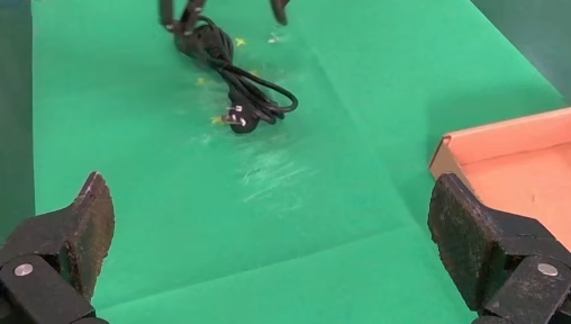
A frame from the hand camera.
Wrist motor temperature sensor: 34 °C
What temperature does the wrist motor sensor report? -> The wrist motor sensor reports 34 °C.
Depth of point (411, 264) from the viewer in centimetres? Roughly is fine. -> 44cm.
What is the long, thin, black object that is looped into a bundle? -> It is a cable with a plug on it.
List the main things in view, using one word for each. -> Cable, box, cloth, gripper
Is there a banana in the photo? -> No, there isn't.
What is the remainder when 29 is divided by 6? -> It is 5
